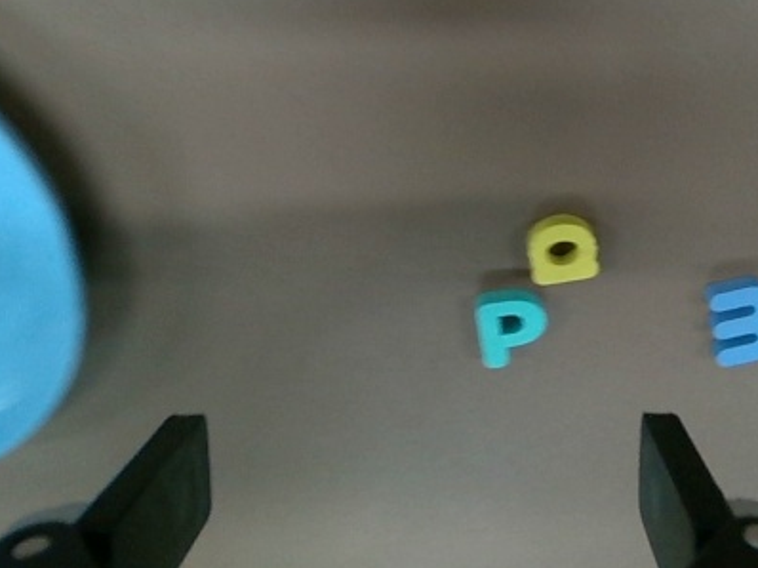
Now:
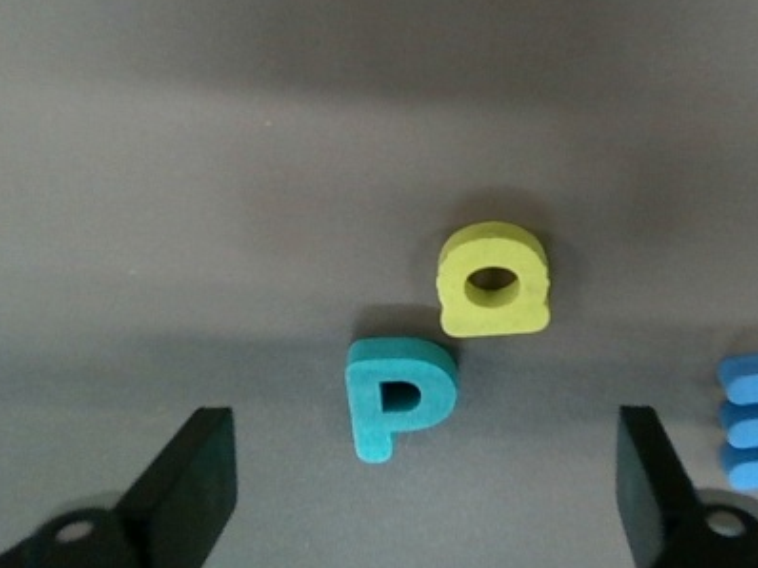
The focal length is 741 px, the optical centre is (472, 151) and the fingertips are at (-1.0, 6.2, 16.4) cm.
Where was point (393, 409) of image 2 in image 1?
[506, 333]
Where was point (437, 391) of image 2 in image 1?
[534, 318]
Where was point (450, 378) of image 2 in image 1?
[541, 309]
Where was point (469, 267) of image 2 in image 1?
[547, 243]
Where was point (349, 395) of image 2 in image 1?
[478, 326]
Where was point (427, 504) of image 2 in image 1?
[531, 394]
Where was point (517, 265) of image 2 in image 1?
[576, 239]
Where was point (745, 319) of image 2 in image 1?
[718, 258]
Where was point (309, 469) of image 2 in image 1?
[451, 377]
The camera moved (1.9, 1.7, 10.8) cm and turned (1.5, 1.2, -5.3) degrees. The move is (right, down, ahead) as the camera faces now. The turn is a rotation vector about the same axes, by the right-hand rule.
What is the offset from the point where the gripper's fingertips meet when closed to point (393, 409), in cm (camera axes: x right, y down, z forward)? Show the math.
In image 1: (506, 333)
Lens distortion: small
Without the rotation = (506, 333) rotated by (-1.5, -1.2, 5.3) degrees = (473, 355)
Shift in x = 473 - 393 = 80 px
Pixels from centre = 473 - 472 = 1 px
Depth = (focal length * move right - pixels from centre * move ahead) / shift = (741 * 1.9 - 1 * 10.8) / 80 = (1407.9 - 10.8) / 80 = 1397.1 / 80 = 17.5 cm
Right of the camera = (x - centre x) * depth / focal length = (393 - 472) * 17.5 / 741 = -1.9 cm
Down from the camera = (y - centre y) * depth / focal length = (409 - 151) * 17.5 / 741 = 6.1 cm
Offset = (right, down, depth) - fingertips = (-1.9, 6.1, 17.5) - (-1.0, 6.2, 16.4) = (-0.9, -0.1, 1.1) cm
Between the fingers? maybe
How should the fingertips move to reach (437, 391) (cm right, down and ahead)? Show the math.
In image 1: (534, 318)
Lens distortion: small
Without the rotation = (534, 318) rotated by (-1.5, -1.2, 5.3) degrees = (502, 343)
Shift in x = 502 - 437 = 65 px
Pixels from centre = 502 - 472 = 30 px
Depth = (focal length * move right - pixels from centre * move ahead) / shift = (741 * 1.9 - 30 * 10.8) / 65 = (1407.9 - 324) / 65 = 1083.9 / 65 = 16.7 cm
Right of the camera = (x - centre x) * depth / focal length = (437 - 472) * 16.7 / 741 = -0.8 cm
Down from the camera = (y - centre y) * depth / focal length = (391 - 151) * 16.7 / 741 = 5.4 cm
Offset = (right, down, depth) - fingertips = (-0.8, 5.4, 16.7) - (-1.0, 6.2, 16.4) = (0.2, -0.8, 0.3) cm
Between the fingers? yes
